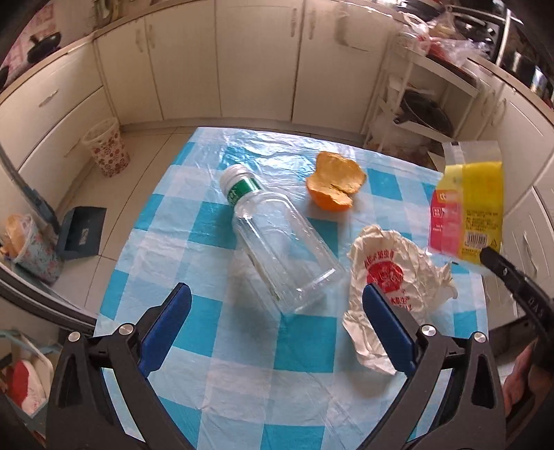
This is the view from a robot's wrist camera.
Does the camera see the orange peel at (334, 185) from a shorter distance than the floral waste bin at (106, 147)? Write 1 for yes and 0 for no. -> 1
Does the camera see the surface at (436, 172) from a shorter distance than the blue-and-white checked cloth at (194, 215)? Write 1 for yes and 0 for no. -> 0
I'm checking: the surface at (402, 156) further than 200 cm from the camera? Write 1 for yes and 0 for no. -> 0
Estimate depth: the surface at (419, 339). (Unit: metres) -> 0.061 m
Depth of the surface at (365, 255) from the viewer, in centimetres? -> 18.3 cm
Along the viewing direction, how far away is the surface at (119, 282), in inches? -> 6.7 in
